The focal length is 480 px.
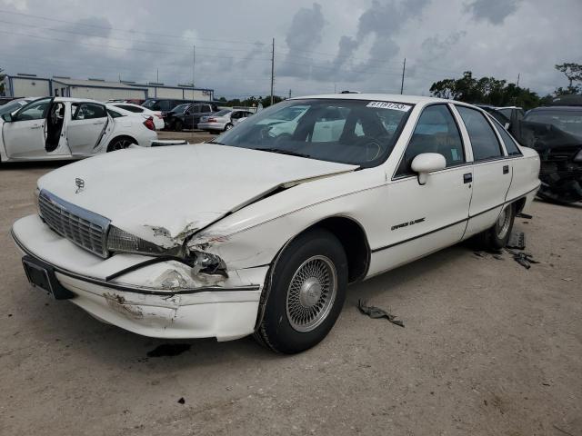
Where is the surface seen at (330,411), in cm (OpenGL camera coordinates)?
(19, -94, -230)

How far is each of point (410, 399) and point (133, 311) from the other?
1.46 m

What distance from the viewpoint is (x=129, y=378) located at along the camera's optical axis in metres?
2.49

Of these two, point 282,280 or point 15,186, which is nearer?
point 282,280

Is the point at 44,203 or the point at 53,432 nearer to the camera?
the point at 53,432

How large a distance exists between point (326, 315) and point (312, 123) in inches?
60.7

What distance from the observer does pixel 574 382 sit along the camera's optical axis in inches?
106

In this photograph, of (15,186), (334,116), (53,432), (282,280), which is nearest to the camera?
(53,432)

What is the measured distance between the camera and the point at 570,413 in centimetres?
242

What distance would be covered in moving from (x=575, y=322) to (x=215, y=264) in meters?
2.79

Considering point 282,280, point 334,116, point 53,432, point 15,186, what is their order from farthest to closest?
point 15,186 > point 334,116 > point 282,280 > point 53,432

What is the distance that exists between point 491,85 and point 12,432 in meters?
55.0

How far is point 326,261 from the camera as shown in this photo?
2797mm

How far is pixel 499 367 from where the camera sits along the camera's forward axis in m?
2.80

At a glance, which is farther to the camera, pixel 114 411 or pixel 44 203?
pixel 44 203

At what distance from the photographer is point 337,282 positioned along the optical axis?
2.91 meters

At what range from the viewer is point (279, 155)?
327 cm

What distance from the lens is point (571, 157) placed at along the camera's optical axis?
7551mm

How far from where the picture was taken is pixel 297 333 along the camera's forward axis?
2.70m

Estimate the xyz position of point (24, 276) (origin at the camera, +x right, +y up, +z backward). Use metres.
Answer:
(-2.09, -0.46, -3.73)

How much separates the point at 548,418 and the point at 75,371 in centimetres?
244

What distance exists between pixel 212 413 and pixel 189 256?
2.45ft

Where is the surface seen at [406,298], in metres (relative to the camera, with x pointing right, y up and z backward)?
(0.90, -0.63, -3.72)
